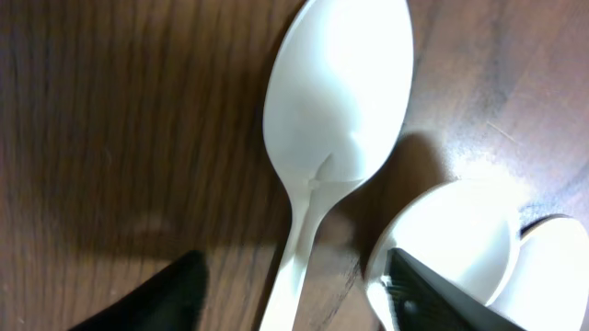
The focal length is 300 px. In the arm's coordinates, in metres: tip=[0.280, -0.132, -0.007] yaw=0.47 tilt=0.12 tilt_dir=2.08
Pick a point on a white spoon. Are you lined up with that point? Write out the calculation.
White spoon: pixel (342, 70)
Spot straight below the gripper: (291, 259)
Offset right in the picture ≈ 0.014 m
Offset up in the picture ≈ 0.061 m
Picture right, in the arm's axes = (cos(yaw), sin(yaw)) = (cos(0.47), sin(0.47)) = (0.892, 0.453)
Picture up, in the arm's axes = (-sin(yaw), cos(yaw)) = (-0.453, 0.892)
Move = offset right · picture right + offset up · picture up = 0.014 · (0.892, 0.453) + 0.061 · (-0.453, 0.892) = (-0.015, 0.061) m
Target = tip + move = (0.280, -0.132) + (-0.015, 0.061) = (0.265, -0.071) m
Length of the move = √((-0.015)² + 0.061²) = 0.063 m
Lined up (within 0.02 m)? 0.063 ≥ 0.02, so no
